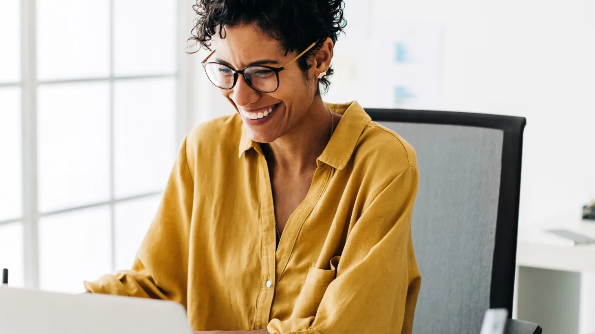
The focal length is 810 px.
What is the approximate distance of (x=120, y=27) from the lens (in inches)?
117

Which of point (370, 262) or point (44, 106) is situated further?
point (44, 106)

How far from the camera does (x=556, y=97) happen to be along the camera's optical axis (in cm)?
288

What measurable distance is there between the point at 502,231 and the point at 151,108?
1.90 meters

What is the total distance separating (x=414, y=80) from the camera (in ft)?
10.2

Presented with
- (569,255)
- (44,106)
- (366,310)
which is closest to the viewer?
(366,310)

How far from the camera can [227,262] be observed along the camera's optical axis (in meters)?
1.52

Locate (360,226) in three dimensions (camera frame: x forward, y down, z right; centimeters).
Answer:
(132, 10, 10)

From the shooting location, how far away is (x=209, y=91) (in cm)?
332

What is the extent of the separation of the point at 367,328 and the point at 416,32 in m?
2.03

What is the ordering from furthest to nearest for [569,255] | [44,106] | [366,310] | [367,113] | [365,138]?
[44,106], [569,255], [367,113], [365,138], [366,310]

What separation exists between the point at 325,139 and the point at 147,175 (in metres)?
1.77

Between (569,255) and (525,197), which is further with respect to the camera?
(525,197)

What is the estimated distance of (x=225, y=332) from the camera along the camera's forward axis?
4.08 feet

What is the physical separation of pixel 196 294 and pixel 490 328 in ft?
2.74

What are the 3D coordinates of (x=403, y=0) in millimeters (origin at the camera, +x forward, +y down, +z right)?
(3114, -638, 403)

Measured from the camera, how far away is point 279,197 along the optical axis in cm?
153

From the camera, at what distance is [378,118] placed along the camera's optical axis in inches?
69.4

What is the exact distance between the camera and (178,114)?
131 inches

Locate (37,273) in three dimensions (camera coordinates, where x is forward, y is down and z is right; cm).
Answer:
(262, 35, -84)

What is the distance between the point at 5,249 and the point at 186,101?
1080mm

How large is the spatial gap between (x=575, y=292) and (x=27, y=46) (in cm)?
182
